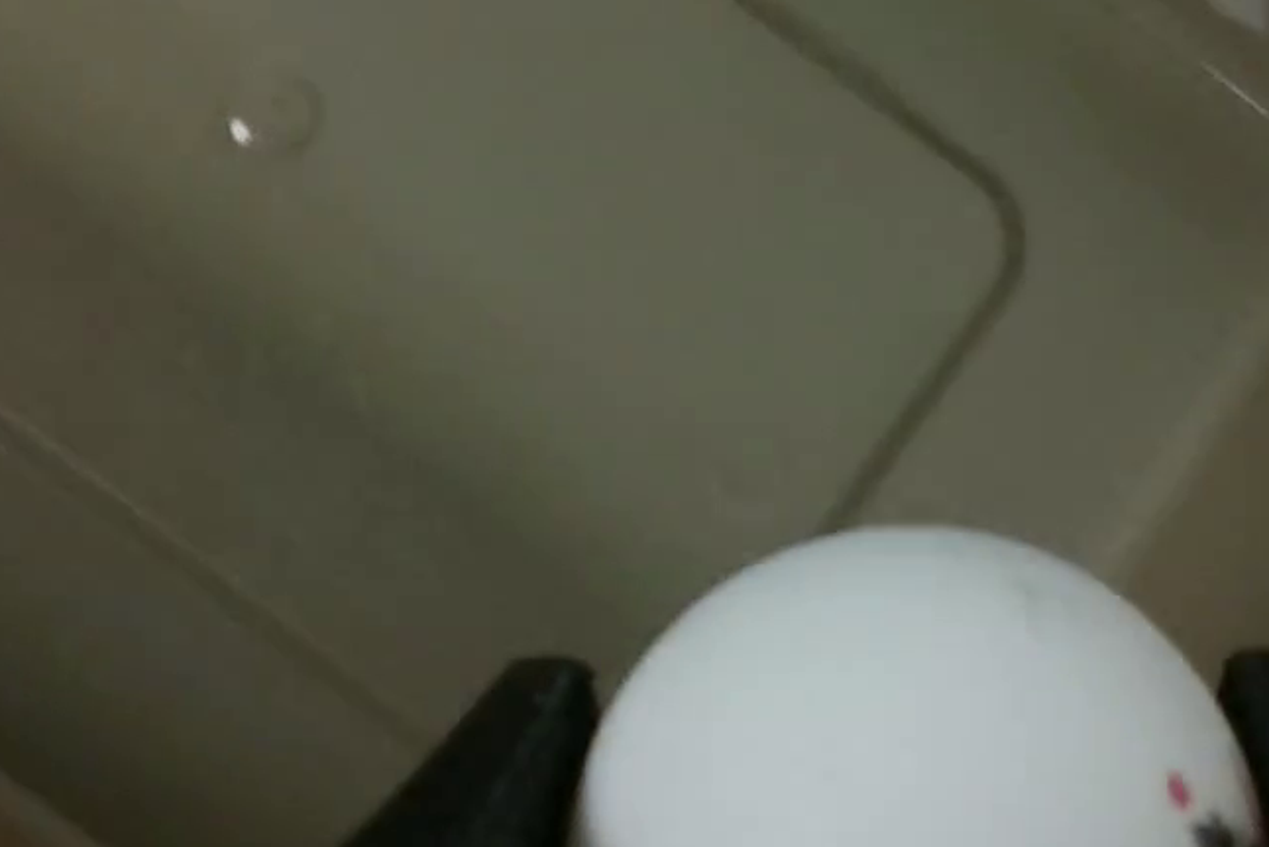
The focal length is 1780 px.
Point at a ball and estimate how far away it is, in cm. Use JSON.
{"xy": [914, 790], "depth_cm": 8.6}
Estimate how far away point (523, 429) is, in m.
0.215
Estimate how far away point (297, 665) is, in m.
0.207
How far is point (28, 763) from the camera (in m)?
0.200
